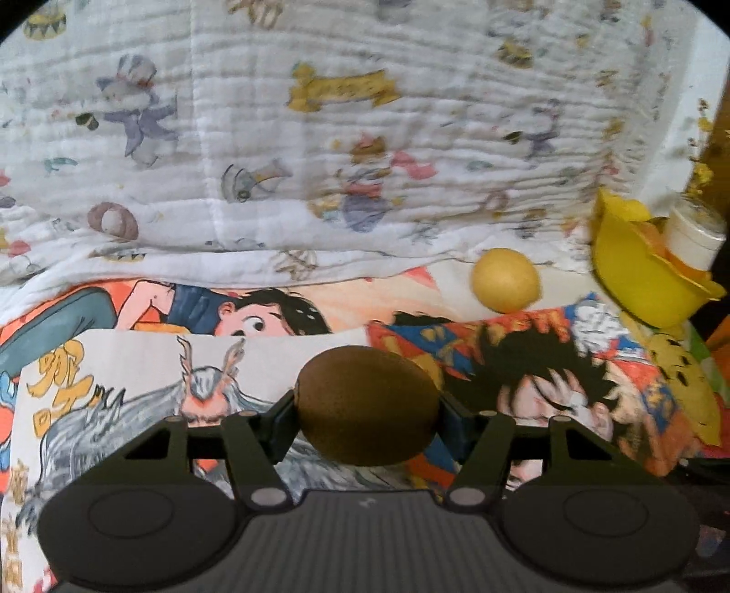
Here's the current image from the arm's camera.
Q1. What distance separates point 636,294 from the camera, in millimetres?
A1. 305 mm

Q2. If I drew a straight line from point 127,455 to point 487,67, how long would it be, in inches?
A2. 11 in

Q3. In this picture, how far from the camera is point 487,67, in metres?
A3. 0.18 m

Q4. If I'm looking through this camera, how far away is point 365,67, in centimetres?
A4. 16 cm

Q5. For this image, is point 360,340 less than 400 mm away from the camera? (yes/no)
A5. Yes

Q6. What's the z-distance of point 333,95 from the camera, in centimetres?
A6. 17 cm

